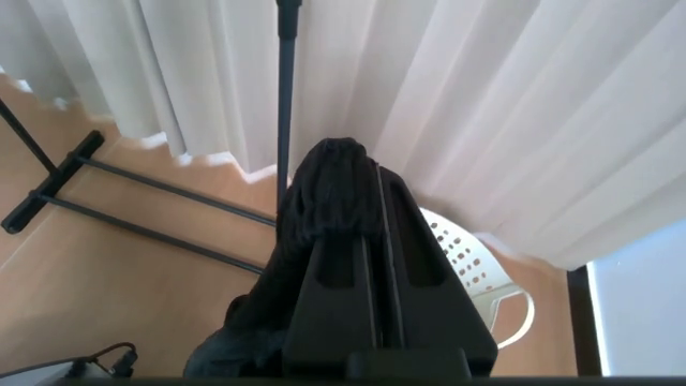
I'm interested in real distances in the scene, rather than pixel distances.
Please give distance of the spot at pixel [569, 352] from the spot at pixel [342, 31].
1156mm
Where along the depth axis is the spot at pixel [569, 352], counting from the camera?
1082mm
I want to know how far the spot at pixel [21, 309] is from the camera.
897mm
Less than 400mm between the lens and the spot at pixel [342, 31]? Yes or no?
no
